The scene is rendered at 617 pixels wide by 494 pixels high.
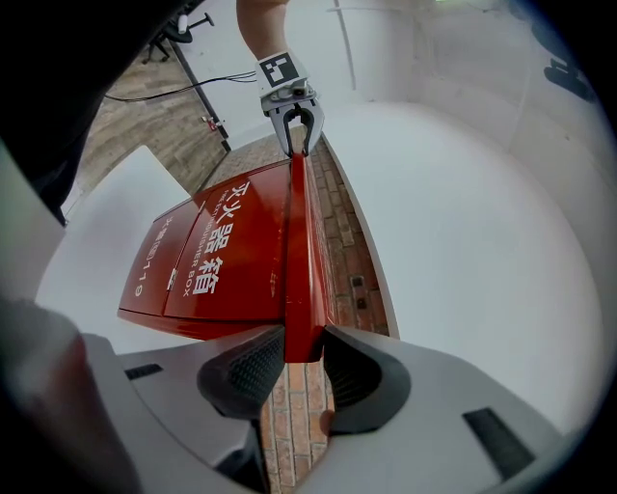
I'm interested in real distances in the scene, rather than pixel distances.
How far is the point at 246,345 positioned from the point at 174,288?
0.566ft

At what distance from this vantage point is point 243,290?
0.427ft

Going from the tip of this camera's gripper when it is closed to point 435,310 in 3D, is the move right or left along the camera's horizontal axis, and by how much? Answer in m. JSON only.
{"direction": "right", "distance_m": 0.318}

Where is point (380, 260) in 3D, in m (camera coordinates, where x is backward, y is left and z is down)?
(-0.373, -0.200, 0.029)

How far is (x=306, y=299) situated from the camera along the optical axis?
107mm

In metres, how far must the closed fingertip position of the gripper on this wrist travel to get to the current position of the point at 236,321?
0.061

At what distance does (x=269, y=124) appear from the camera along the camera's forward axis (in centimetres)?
179.6

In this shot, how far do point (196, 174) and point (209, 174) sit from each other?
0.234m

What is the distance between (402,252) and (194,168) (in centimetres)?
229.3

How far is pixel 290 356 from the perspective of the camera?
0.299ft

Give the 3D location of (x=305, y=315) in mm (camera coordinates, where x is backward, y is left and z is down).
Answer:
(-102, 1, 49)

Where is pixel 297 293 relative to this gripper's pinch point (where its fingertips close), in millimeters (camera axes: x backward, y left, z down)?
(-3, 0, -19)

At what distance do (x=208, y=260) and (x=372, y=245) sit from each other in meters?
0.420

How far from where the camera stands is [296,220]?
0.467 ft

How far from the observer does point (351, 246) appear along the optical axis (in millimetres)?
571

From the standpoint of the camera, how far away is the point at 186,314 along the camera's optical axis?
0.134 m

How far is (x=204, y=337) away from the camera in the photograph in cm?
12.0

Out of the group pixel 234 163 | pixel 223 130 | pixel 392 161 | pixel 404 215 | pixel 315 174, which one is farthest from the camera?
pixel 223 130

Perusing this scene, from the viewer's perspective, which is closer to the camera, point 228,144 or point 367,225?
point 367,225

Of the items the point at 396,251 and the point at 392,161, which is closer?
the point at 396,251

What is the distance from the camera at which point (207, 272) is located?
0.149 m

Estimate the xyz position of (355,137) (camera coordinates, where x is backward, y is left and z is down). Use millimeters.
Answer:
(-832, -331, -769)

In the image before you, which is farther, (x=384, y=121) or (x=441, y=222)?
(x=384, y=121)

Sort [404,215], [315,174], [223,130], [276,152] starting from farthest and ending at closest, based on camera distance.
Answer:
[223,130] > [276,152] > [315,174] > [404,215]

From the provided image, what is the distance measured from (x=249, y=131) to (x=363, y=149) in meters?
2.120

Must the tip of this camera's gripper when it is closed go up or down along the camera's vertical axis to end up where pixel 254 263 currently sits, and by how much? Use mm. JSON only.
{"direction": "up", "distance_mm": 39}

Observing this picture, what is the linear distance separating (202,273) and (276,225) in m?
0.105
